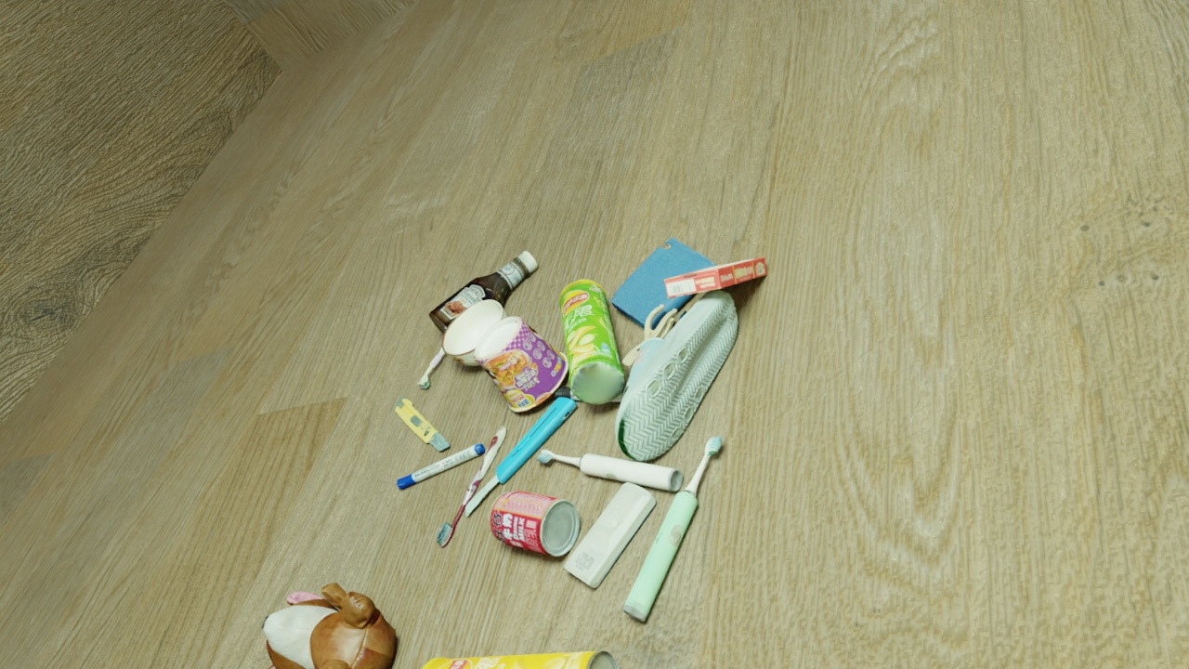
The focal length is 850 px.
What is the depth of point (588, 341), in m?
1.122
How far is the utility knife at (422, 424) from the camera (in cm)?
131.1
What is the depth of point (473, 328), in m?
1.298
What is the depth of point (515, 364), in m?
1.147
